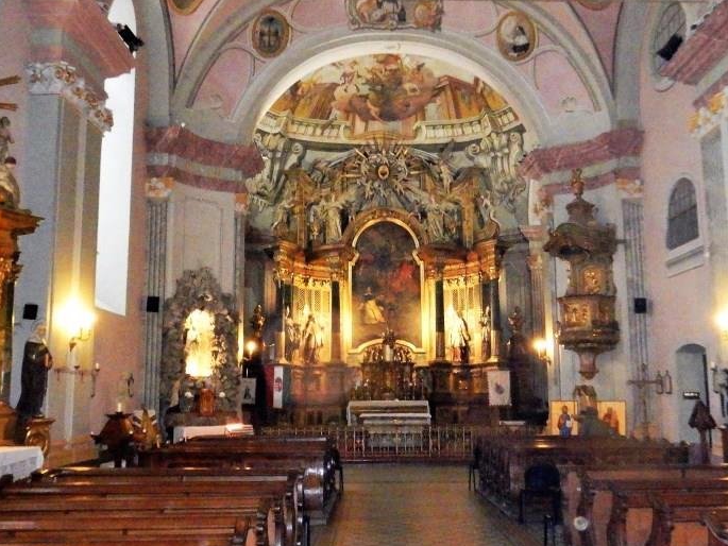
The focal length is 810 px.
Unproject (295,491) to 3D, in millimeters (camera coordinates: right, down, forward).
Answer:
(-594, 1918, 7139)

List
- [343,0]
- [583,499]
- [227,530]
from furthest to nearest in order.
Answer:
[343,0] > [583,499] > [227,530]

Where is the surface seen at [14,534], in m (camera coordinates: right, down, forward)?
(-1.79, 1.35, 4.22)

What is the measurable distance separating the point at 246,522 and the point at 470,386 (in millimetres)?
18684

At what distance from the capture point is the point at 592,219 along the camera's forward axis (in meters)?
15.4

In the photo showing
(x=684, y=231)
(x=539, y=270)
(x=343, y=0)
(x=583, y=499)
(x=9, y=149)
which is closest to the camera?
(x=583, y=499)

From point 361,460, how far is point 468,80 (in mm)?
10660

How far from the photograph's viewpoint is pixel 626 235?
1523 centimetres

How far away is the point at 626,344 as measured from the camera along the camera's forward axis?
1479 cm

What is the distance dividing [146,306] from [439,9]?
843 cm

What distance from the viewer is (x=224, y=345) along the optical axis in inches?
622

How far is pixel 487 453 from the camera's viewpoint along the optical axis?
11.8 meters

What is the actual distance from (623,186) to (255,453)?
30.1ft

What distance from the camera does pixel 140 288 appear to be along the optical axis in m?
15.0

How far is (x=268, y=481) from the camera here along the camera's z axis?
6793mm

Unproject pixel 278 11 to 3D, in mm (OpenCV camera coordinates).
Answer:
(-1741, -5385, 16682)

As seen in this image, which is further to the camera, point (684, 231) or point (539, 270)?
point (539, 270)

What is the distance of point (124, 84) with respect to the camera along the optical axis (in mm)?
14509

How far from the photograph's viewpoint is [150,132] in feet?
50.9

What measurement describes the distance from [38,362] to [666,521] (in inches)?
261

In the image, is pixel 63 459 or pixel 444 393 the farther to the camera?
pixel 444 393

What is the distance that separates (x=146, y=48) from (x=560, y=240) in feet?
28.4

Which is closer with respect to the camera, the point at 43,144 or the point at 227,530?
the point at 227,530
